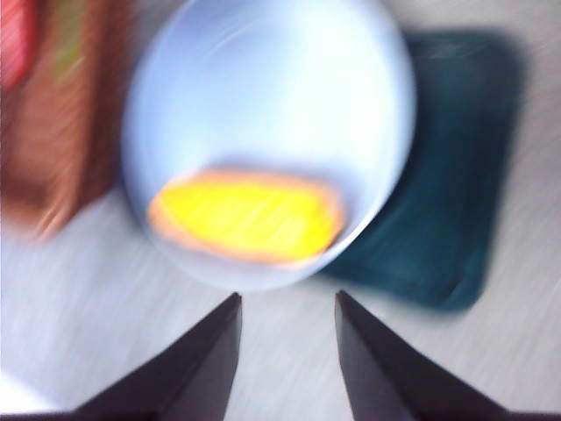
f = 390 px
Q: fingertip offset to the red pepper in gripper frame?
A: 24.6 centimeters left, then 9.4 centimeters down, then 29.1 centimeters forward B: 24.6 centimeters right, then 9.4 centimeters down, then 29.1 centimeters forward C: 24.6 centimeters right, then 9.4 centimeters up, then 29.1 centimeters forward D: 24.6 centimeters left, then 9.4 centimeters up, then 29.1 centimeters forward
D
